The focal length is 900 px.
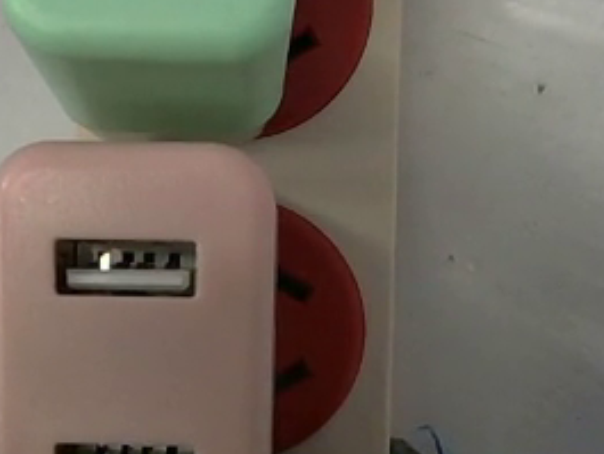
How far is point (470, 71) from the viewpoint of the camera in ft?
0.508

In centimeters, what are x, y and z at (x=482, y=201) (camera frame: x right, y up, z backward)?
(3.0, 0.4, -15.3)

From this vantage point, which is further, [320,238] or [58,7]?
[320,238]

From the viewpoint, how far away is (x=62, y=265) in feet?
0.269

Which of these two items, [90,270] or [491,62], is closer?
[90,270]

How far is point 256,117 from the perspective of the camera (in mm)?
102

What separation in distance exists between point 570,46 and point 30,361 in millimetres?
103

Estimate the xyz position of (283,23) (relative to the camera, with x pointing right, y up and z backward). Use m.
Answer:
(-0.002, 0.018, -0.083)

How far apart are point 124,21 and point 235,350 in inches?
1.20

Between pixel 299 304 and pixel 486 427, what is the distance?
0.166ft

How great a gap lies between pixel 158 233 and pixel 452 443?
0.088 meters

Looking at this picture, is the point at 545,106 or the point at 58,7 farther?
the point at 545,106

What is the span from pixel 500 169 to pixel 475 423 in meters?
0.042

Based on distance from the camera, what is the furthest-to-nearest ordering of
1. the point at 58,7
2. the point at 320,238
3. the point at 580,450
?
1. the point at 580,450
2. the point at 320,238
3. the point at 58,7

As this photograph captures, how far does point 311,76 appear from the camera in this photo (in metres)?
0.121

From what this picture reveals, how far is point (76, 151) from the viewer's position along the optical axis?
0.082 meters

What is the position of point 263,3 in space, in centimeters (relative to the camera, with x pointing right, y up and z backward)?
(-0.3, 1.9, -8.1)

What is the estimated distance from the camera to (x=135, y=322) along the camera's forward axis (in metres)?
0.081

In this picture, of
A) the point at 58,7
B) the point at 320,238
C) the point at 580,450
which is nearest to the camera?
the point at 58,7

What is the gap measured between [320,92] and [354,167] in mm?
11

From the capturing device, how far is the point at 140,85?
90mm

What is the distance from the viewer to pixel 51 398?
0.079 meters

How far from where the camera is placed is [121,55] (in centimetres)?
8.2
